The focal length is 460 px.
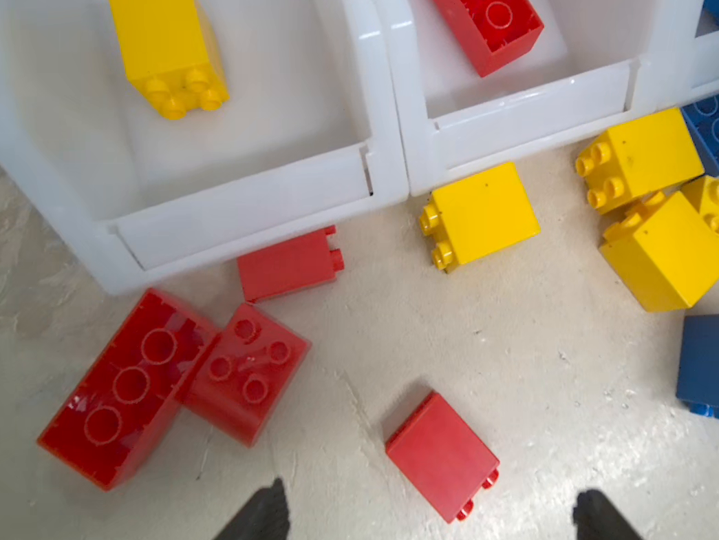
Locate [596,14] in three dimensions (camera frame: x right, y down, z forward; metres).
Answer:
(0.108, -0.109, 0.193)

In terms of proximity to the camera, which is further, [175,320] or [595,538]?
[175,320]

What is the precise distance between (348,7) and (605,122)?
0.379ft

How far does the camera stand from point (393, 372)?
0.208m

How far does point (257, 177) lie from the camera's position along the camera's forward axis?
0.176 metres

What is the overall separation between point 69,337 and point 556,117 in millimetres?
222

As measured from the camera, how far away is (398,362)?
0.208 m

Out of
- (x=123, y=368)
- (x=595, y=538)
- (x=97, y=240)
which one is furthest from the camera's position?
(x=123, y=368)

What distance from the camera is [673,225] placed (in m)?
0.180

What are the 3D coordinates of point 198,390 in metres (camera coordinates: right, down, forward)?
(-0.061, 0.044, 0.197)

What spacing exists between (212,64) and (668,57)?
0.191 meters

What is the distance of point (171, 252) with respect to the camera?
0.183 m

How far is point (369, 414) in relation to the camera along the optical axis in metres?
0.206

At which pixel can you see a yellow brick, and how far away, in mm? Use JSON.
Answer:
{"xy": [166, 44], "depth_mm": 197}

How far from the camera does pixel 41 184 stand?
0.162 meters

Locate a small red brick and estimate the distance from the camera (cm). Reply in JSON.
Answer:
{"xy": [437, 450], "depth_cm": 18.8}

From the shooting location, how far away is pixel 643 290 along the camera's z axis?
19.6 centimetres

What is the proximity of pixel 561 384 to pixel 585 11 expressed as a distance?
16.5 cm

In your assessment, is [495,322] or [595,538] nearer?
[595,538]
